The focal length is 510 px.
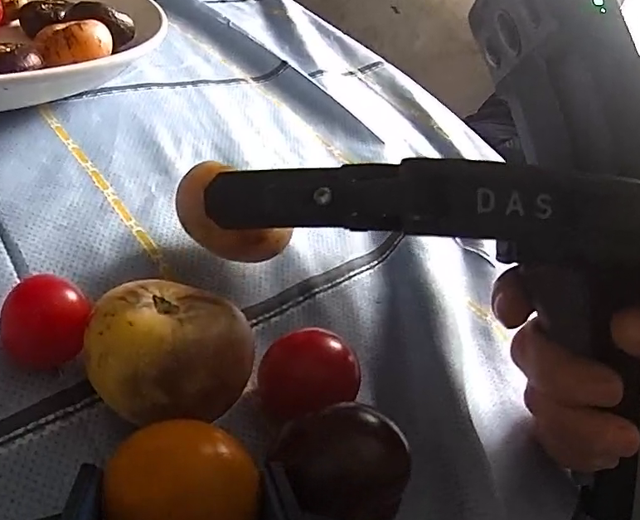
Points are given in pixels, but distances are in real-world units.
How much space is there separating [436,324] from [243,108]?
0.589 ft

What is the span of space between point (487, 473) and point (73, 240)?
0.594 feet

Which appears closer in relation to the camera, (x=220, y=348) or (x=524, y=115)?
(x=220, y=348)

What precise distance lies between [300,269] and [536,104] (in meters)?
0.12

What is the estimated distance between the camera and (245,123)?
29.8 cm

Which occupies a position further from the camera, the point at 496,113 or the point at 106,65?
the point at 496,113

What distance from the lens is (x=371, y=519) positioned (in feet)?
0.39

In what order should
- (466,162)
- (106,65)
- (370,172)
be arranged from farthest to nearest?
1. (106,65)
2. (370,172)
3. (466,162)

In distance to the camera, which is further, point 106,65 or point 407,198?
point 106,65

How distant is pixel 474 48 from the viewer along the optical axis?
140.0 centimetres

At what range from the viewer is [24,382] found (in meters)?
0.13

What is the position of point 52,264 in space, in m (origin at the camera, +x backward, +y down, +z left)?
(-0.161, -0.001, 0.092)

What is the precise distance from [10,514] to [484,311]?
0.24m

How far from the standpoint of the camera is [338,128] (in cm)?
34.1

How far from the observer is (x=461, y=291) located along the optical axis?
268 millimetres

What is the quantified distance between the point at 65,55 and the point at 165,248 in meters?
0.12

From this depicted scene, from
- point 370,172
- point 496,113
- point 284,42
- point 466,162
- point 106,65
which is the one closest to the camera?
point 466,162

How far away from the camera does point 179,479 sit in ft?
0.31

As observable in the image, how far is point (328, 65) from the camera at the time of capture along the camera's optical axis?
43.6 centimetres

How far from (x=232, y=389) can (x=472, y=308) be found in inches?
6.57

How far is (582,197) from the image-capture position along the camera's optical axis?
0.12 m

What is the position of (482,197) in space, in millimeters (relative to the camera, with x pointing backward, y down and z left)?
(-122, -16, -41)

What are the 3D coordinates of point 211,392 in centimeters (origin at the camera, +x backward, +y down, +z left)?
(-12.7, 3.4, 2.8)
